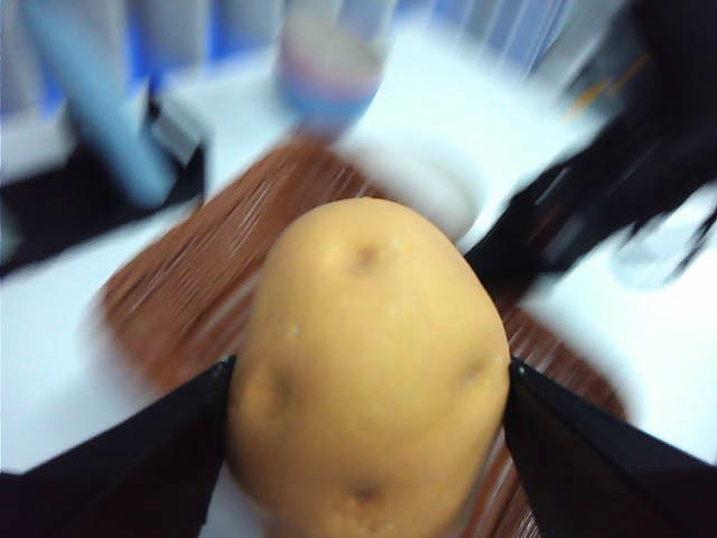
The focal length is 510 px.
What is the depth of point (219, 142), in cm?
66.3
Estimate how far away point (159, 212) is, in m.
0.552
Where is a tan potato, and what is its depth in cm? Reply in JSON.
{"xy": [370, 383], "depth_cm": 9.1}
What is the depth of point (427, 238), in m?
0.112
